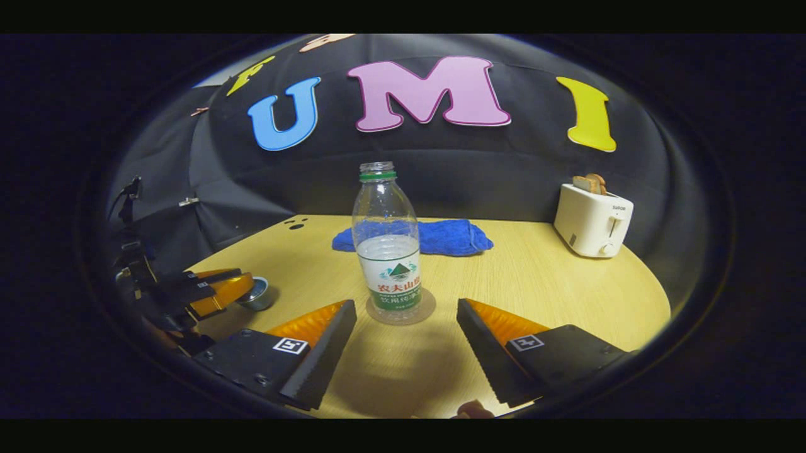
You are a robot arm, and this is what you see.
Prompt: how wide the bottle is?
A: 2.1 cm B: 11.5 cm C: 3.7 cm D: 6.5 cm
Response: D: 6.5 cm

